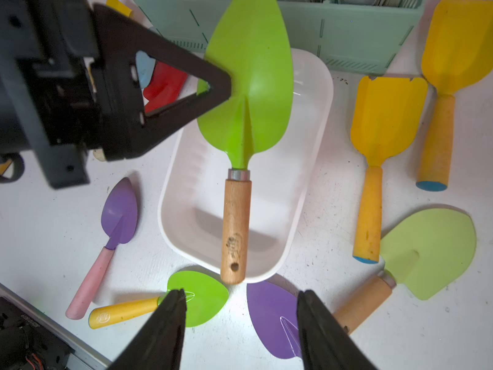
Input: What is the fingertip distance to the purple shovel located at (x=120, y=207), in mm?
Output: About 304 mm
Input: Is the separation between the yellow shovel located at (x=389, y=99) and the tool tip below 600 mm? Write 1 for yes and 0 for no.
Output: 1
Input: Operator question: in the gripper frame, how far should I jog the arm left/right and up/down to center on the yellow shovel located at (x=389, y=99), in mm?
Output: 171 mm to the right, 62 mm up
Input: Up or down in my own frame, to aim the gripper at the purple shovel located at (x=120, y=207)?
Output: Down
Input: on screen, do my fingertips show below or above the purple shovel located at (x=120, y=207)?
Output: Below
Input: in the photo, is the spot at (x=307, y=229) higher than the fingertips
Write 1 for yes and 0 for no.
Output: 1
